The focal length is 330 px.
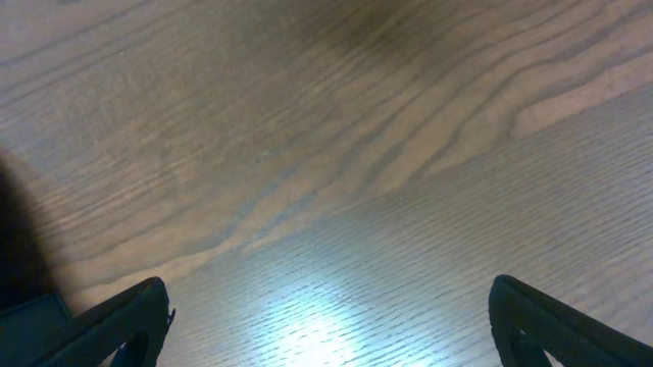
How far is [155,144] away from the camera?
0.883 feet

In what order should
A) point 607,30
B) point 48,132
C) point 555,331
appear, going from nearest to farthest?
1. point 555,331
2. point 607,30
3. point 48,132

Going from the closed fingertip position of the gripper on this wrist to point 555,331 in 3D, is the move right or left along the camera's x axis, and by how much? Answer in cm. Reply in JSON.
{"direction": "right", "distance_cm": 4.8}

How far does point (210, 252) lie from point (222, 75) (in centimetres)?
14.1

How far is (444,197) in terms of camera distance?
0.244 m

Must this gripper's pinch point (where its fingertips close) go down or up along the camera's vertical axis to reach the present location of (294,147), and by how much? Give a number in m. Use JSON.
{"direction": "up", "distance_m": 0.062}

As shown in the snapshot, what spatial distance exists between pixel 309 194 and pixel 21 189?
0.255m

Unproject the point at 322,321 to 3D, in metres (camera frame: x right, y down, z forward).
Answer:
(0.000, 0.110, 0.260)

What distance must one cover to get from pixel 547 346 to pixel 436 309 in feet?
0.638

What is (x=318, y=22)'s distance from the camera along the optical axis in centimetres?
24.8

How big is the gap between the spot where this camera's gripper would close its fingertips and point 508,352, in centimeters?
4.9

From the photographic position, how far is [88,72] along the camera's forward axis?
0.273 meters

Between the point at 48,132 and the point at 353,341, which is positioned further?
the point at 48,132

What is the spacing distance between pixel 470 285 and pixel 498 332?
0.565 feet

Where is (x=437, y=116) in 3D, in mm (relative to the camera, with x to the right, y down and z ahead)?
(83, -48, 241)

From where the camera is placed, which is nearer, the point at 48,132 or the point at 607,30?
the point at 607,30

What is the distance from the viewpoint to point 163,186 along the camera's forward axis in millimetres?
270

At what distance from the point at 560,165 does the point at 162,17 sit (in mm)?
322

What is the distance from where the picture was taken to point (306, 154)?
10.02 inches

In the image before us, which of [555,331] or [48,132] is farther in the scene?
[48,132]

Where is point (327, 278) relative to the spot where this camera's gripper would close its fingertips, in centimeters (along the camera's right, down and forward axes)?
(0.3, 4.1, 16.3)

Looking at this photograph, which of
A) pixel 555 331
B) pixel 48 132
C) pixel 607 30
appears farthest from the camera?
pixel 48 132

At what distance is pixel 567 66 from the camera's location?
0.751ft

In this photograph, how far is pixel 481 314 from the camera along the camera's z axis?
0.245m

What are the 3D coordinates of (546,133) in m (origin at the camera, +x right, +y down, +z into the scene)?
(0.158, -0.035, 0.233)

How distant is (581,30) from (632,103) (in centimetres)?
6.1

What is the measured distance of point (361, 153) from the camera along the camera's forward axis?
0.249 metres
